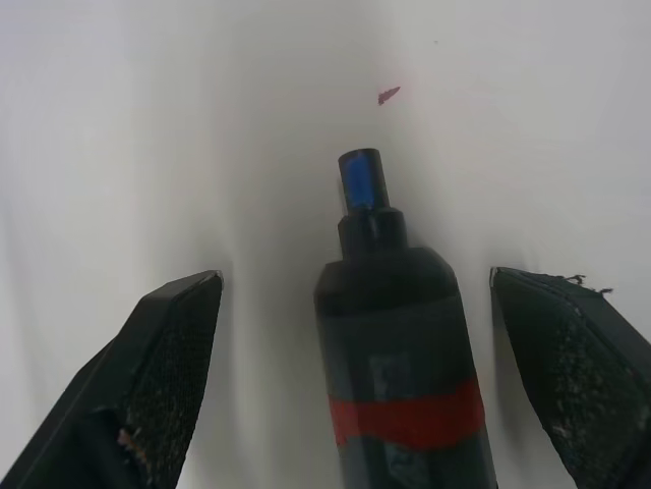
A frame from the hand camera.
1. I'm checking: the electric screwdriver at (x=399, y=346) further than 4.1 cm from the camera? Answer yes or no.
Yes
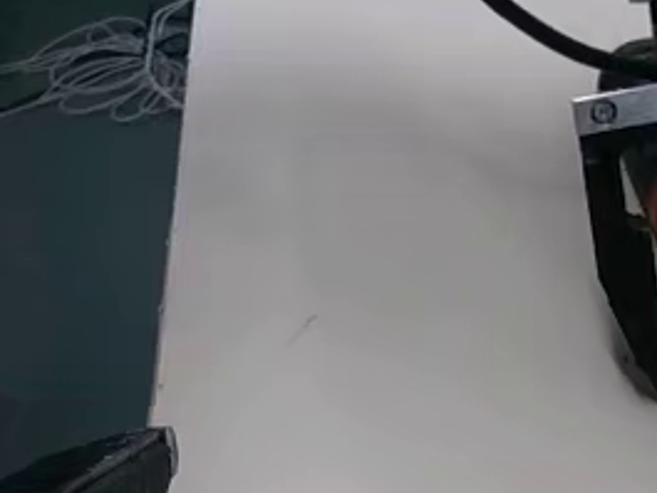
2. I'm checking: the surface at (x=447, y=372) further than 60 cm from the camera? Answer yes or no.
No
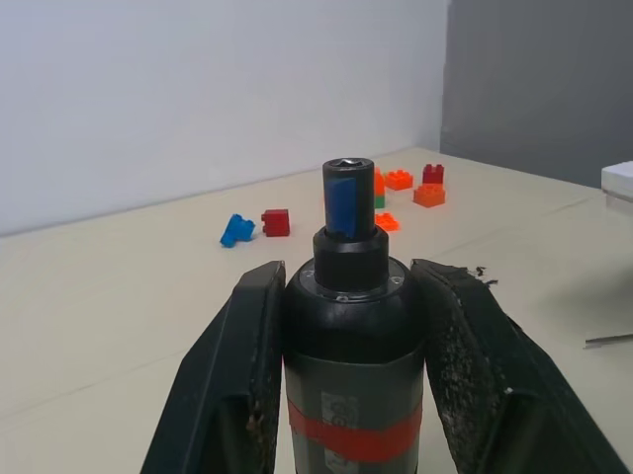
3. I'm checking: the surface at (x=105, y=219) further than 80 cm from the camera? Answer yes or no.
No
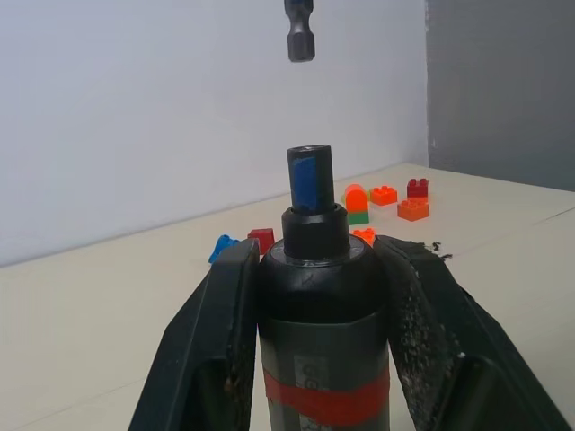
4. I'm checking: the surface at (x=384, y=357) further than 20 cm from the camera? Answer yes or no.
No
